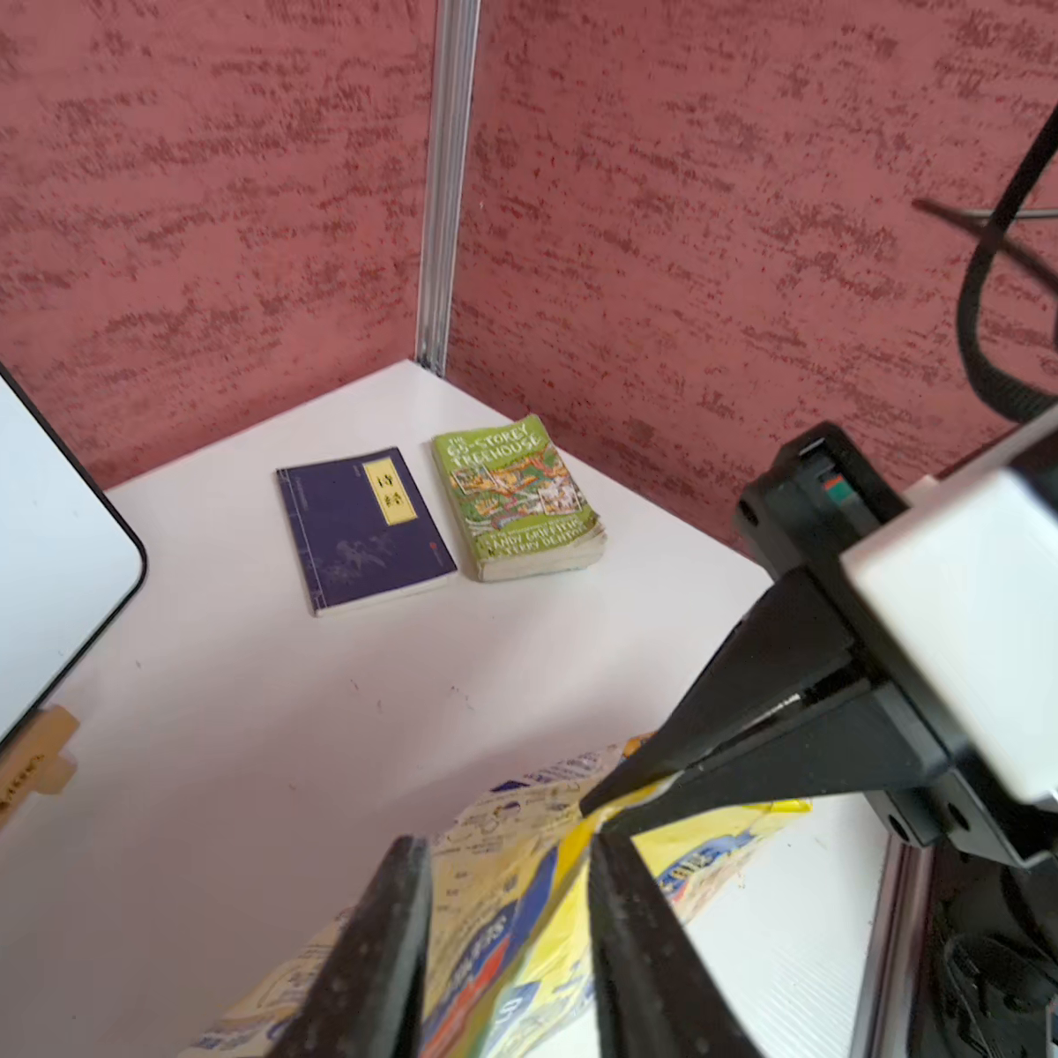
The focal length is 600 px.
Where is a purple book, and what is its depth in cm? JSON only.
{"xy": [367, 538], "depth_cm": 56.7}
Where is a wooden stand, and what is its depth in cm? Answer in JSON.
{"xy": [37, 765], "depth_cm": 33.9}
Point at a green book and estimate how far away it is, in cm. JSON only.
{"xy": [531, 526], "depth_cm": 58.8}
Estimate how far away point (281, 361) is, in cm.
68.9
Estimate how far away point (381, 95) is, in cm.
62.8
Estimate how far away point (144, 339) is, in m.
0.55
